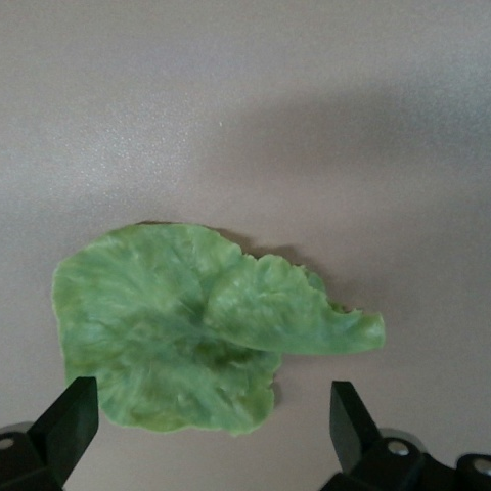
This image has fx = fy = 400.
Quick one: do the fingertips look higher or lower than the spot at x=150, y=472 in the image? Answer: In the image, the fingertips appear higher than the spot at x=150, y=472.
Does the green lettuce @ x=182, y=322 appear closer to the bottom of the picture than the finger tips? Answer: No.
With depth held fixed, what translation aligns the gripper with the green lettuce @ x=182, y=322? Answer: Move 1 in left and 1 in up to align with the green lettuce.
